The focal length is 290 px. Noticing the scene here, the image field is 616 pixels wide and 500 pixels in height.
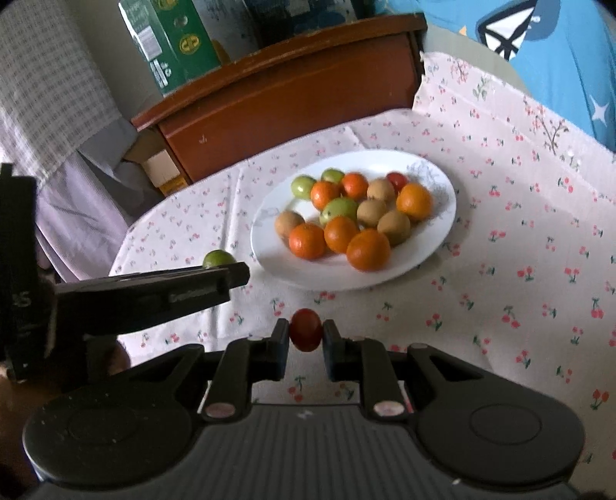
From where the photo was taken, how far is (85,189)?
0.49m

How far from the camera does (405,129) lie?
0.37 metres

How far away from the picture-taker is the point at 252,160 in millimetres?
447

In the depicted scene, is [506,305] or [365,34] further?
[365,34]

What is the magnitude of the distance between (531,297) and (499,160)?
181 millimetres

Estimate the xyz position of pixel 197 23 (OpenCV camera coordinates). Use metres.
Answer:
(-0.151, -0.332, 0.280)

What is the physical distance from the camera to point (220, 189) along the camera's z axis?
422 millimetres

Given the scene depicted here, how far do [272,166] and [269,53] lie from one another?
0.17 m

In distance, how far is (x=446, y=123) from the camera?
1.106 feet

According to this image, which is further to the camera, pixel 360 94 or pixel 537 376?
pixel 360 94

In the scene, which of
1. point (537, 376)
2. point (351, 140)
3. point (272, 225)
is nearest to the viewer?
point (537, 376)

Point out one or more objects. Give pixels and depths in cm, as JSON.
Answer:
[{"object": "small red fruit", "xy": [305, 329], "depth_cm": 13.3}]

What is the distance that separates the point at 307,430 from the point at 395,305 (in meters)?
0.16

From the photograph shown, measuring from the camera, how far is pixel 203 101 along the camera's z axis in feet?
1.23

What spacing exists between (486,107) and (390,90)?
0.18 meters

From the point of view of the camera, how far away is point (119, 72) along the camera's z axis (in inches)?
22.35

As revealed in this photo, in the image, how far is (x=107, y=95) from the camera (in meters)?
0.53

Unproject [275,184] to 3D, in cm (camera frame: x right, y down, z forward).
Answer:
(-3.9, -9.9, 37.1)
